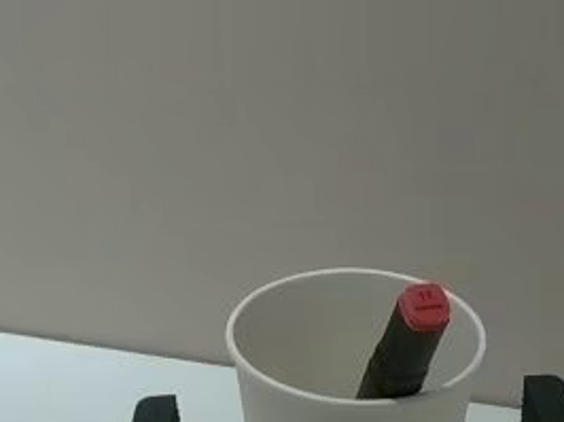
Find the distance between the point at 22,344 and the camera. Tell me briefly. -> 50.4cm from the camera.
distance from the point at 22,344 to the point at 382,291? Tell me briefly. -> About 27.0cm.
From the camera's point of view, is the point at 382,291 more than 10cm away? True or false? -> true
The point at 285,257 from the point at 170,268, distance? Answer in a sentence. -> My estimate is 6.7cm.
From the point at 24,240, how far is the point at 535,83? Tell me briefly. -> Roughly 29.6cm.
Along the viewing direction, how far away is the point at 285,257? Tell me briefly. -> Maybe 44.0cm.
